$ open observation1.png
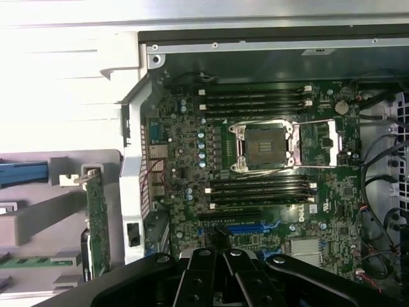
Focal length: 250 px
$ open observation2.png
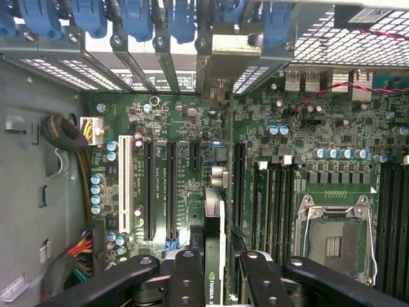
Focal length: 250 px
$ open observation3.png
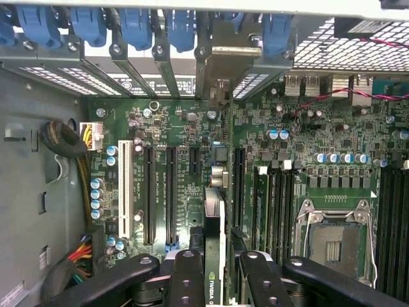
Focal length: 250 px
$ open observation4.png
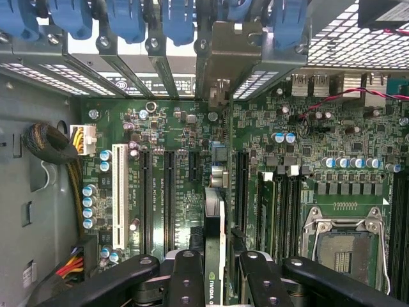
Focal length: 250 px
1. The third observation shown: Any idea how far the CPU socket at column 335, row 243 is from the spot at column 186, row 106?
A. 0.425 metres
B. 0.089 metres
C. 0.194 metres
C.
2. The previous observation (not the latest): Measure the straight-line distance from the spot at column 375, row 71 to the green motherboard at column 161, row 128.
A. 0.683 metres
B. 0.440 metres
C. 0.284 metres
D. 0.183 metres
D.
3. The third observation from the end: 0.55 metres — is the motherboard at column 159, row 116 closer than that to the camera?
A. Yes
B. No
A.
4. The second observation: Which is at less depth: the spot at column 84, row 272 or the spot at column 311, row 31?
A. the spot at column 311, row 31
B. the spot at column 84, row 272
A.
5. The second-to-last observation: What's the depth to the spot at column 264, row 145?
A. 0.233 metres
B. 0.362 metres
A.
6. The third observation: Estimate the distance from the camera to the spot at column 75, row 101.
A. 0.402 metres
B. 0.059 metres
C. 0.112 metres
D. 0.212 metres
D.
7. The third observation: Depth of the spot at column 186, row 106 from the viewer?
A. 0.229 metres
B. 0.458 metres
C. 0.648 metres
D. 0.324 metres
A.
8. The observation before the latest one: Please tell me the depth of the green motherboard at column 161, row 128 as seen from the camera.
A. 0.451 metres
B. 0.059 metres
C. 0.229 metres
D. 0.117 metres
C.
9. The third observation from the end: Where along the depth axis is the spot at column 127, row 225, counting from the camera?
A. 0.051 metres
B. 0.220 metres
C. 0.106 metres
B.
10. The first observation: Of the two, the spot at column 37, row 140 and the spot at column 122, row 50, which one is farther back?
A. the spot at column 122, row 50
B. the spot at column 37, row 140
B.
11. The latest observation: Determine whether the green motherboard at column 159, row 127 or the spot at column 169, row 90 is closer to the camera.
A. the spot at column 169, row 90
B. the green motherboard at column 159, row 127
A.
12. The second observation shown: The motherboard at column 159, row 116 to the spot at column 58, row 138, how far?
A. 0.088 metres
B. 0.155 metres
A.
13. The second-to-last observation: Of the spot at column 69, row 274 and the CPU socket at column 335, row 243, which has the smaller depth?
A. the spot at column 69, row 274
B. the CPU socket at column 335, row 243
A.
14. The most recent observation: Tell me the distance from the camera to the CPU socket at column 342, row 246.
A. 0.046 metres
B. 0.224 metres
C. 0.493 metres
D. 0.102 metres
B.
